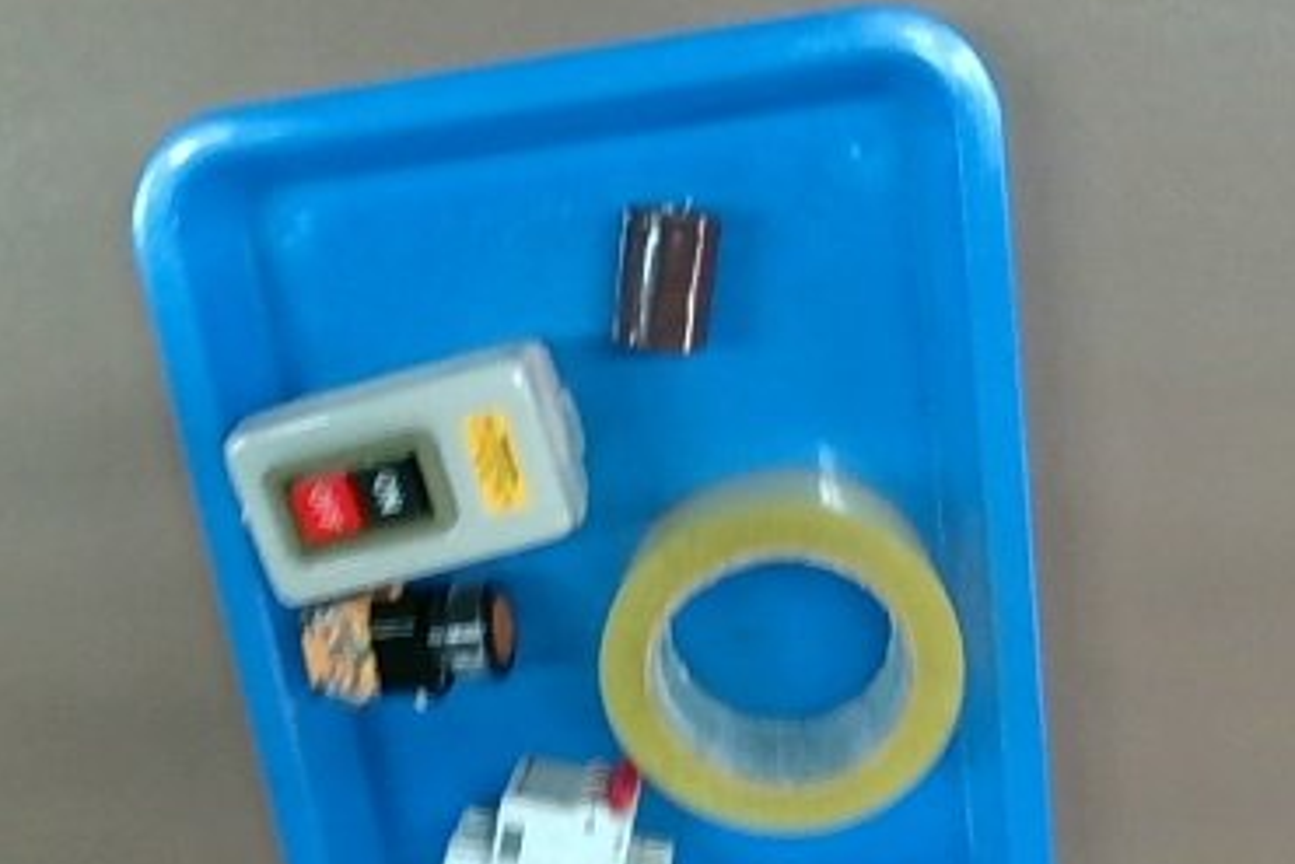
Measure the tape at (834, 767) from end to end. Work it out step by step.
Physical size ≈ 11.5 cm
Opposite edges: (696, 497), (858, 819)
Size in pixels = √((858 - 696)² + (819 - 497)²) = 360 px
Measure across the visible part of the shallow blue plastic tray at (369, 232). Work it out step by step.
Physical size ≈ 26.2 cm
Opposite edges: (225, 611), (1028, 492)
Size in pixels = √((1028 - 225)² + (611 - 492)²) = 812 px
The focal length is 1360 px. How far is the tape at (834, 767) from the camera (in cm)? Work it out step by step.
Distance from the camera = focal length · physical size / size in pixels = 1360 · 11.5 / 360 = 43.4 cm
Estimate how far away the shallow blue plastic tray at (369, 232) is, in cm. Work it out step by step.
Distance from the camera = focal length · physical size / size in pixels = 1360 · 26.2 / 812 = 43.9 cm
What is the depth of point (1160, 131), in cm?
41.1
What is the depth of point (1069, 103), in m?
0.41
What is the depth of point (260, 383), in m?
0.45
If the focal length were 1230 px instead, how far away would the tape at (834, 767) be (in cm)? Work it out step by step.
Distance from the camera = focal length · physical size / size in pixels = 1230 · 11.5 / 360 = 39.3 cm
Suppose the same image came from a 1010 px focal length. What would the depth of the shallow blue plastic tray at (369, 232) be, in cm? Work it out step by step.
Distance from the camera = focal length · physical size / size in pixels = 1010 · 26.2 / 812 = 32.6 cm
